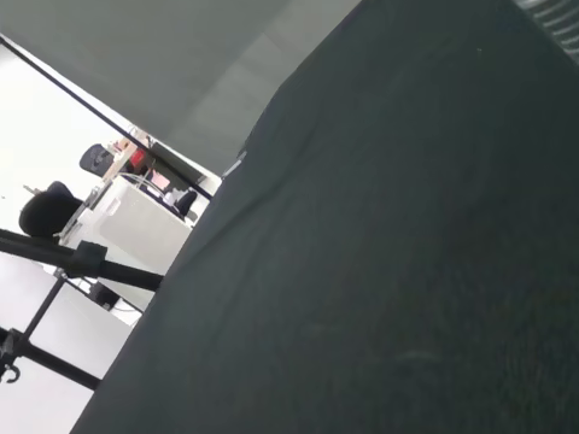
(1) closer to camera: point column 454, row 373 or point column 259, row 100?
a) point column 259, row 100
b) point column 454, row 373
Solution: b
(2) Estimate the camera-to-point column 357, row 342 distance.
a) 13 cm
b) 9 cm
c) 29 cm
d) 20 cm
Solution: c
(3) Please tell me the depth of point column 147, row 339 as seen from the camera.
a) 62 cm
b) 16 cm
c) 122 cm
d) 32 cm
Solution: a
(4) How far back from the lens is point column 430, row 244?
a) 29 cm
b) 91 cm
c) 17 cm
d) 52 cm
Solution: a
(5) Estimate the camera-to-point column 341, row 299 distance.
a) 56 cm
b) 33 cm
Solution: b
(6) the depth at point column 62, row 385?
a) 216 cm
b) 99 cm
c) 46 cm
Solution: a
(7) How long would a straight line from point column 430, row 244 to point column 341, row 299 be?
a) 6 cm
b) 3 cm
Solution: a
